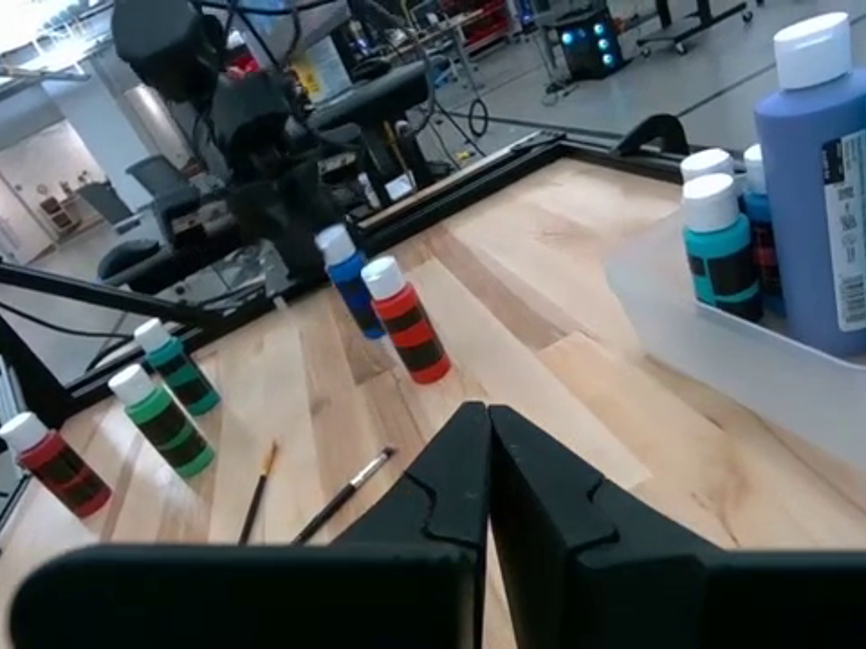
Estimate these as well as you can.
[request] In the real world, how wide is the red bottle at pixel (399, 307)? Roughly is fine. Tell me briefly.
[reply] It measures about 0.03 m.
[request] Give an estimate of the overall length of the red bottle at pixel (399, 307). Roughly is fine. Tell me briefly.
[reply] I'd say 0.10 m.
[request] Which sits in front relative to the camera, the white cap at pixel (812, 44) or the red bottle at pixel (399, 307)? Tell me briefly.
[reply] The white cap, I think.
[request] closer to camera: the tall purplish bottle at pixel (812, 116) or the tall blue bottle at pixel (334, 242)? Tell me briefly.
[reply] Going with the tall purplish bottle.
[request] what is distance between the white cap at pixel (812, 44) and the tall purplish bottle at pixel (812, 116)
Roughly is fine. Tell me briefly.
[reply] Around 0.03 m, point to point.
